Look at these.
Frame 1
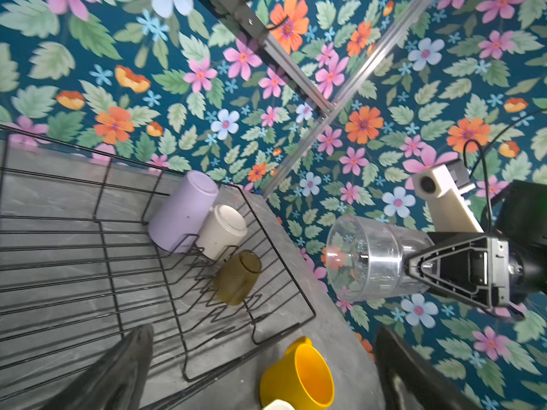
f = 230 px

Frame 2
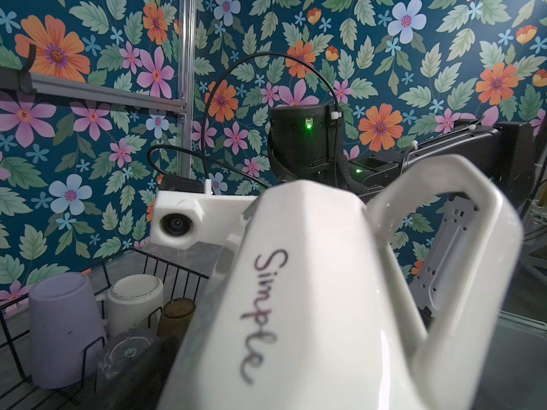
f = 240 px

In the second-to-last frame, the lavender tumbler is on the left.
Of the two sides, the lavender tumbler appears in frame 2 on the left.
